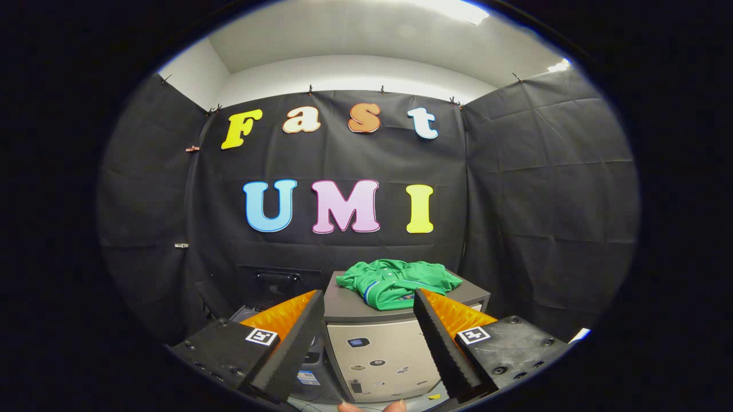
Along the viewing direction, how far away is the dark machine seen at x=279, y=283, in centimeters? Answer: 57.0 cm.
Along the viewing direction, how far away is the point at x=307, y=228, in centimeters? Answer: 93.1 cm.
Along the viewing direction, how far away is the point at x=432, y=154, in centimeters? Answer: 102.5 cm.
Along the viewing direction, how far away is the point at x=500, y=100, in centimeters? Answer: 68.4 cm.
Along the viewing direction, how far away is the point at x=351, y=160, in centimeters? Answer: 98.7 cm.
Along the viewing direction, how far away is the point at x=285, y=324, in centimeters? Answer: 8.5 cm.
